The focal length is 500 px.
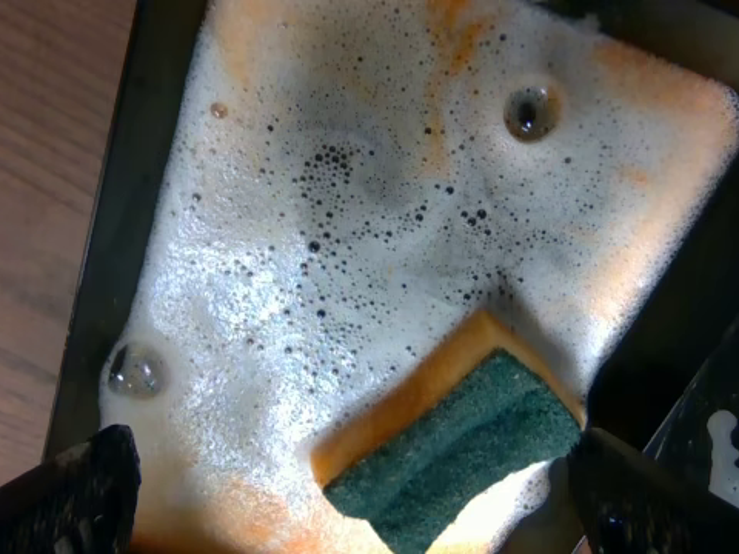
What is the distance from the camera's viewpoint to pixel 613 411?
0.202 metres

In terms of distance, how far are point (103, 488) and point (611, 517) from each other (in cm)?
8.4

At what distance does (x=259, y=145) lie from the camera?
0.165 meters

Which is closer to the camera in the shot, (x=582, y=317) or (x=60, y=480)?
(x=60, y=480)

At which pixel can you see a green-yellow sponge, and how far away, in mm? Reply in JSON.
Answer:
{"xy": [465, 447], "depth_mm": 177}

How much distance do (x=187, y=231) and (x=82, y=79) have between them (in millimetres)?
60

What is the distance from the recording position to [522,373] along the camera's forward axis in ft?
0.543

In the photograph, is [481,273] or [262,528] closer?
[481,273]

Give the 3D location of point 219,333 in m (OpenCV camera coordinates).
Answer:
(-0.057, 0.021, 0.188)

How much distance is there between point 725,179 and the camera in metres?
0.172

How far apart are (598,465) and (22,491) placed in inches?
3.51

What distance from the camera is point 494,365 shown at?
6.49 inches

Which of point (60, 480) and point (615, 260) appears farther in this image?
point (615, 260)

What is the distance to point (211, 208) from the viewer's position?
0.172 metres

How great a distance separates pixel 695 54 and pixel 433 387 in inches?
5.34

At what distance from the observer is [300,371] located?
19.4cm

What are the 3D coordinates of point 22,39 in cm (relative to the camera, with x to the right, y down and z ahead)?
(-11.4, -7.8, 15.8)

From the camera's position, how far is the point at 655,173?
0.561 feet
